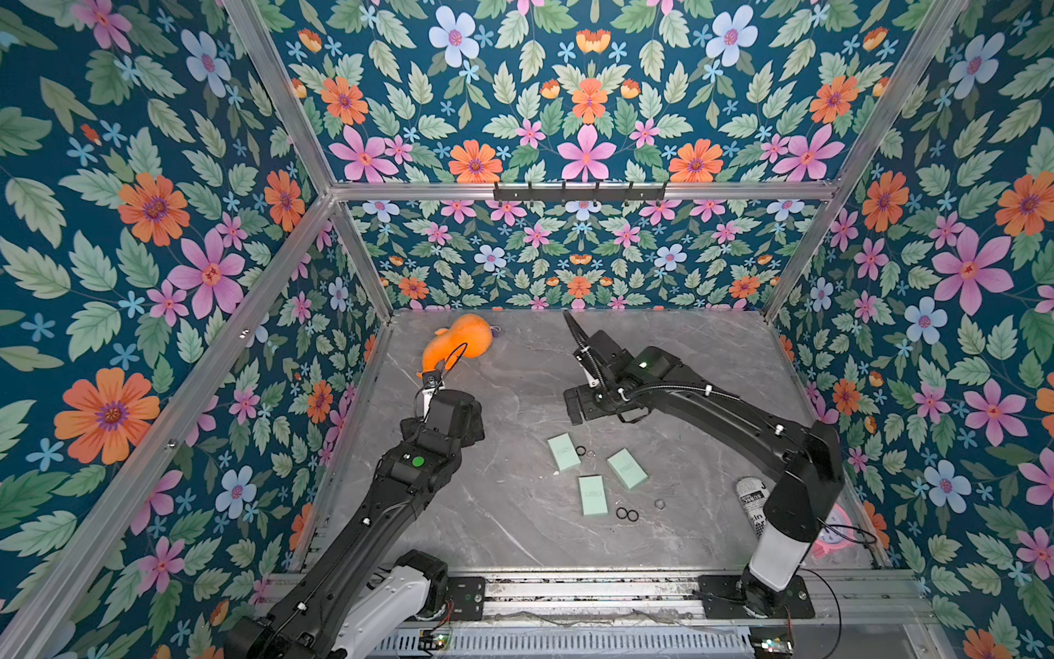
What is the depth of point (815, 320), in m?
1.066
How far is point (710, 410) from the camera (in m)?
0.518
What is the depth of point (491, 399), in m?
1.047
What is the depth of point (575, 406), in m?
0.743
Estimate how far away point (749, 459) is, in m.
0.511
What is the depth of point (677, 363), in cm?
57.5
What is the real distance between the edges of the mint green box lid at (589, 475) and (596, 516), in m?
0.083
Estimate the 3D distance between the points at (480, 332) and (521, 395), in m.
0.202
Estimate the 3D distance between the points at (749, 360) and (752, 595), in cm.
62.7
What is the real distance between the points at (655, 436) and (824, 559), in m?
0.399
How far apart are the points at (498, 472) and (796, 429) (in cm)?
62.9
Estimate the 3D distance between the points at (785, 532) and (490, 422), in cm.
67.4
